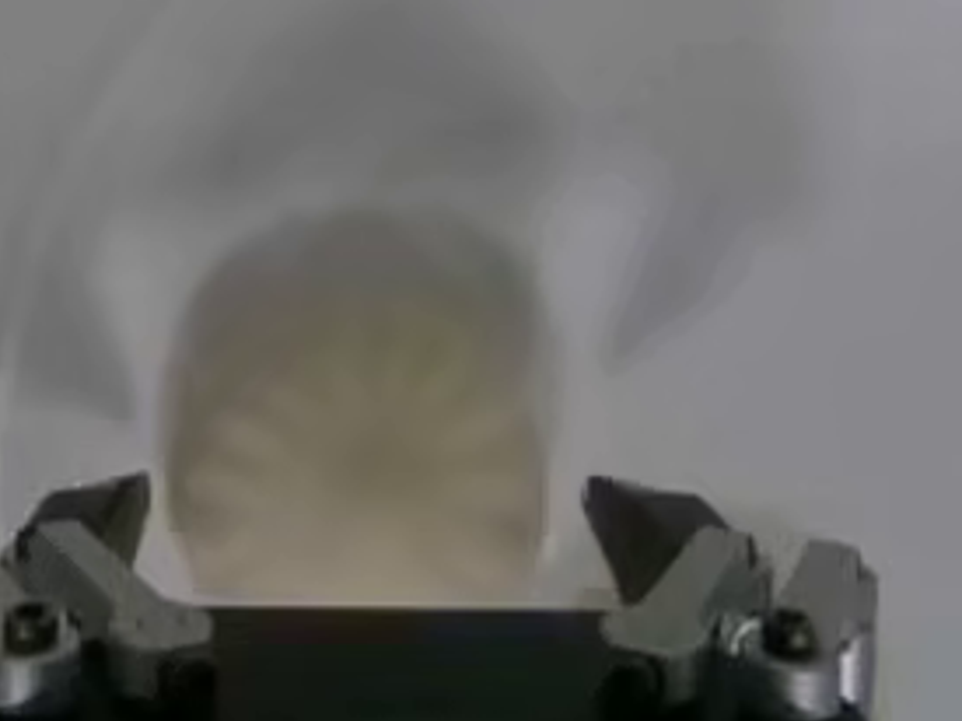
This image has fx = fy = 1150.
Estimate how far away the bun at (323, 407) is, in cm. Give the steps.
Physical size ~ 8.7 cm
Edge pixels: (166, 407), (547, 407)
Size in the image = 547 - 166 = 381 px
Distance from the camera = focal length * physical size / size in the image = 1150 * 8.7 / 381 = 26.3 cm
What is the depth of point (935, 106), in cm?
26.1
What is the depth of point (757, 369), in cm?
26.5
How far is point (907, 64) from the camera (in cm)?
25.9
